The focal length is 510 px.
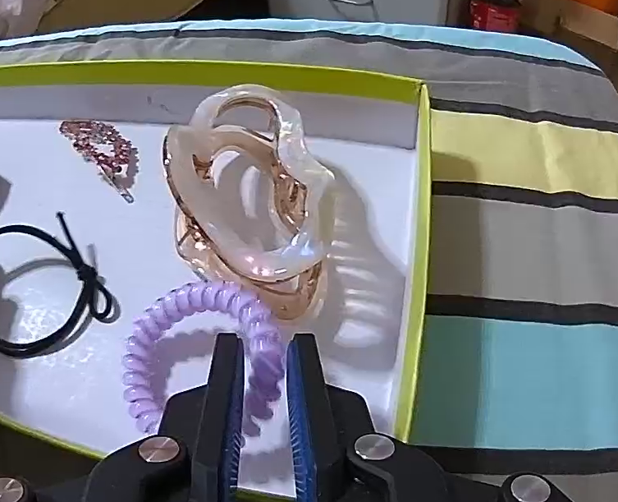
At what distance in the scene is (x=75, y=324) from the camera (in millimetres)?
160

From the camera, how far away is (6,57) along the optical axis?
10.79 inches

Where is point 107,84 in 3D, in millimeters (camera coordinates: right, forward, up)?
(-91, 208, 76)

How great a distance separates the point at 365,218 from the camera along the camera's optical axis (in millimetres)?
185

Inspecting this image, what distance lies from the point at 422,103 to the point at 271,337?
104 millimetres

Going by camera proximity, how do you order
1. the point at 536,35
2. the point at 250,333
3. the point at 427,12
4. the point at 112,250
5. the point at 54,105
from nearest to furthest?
the point at 250,333, the point at 112,250, the point at 54,105, the point at 427,12, the point at 536,35

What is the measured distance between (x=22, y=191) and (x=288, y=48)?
0.15m

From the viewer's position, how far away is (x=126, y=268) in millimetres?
174

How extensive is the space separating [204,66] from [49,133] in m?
0.09

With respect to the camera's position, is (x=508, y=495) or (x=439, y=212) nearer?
(x=508, y=495)

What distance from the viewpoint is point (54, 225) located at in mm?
186

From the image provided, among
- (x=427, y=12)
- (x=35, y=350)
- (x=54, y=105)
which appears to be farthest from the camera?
(x=427, y=12)

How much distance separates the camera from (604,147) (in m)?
0.20

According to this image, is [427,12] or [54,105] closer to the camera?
[54,105]

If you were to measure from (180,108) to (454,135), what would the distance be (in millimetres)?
121

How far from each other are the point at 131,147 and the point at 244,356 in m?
0.13

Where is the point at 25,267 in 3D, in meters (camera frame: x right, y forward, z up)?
(-0.109, 0.175, -0.008)

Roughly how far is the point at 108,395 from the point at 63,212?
0.09 meters

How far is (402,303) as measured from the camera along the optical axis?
0.537 ft

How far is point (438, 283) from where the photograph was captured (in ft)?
0.55

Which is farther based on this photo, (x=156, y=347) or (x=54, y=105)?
(x=54, y=105)

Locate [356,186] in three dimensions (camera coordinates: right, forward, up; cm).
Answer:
(1.9, 19.4, 2.5)

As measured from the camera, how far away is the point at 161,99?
0.21 m
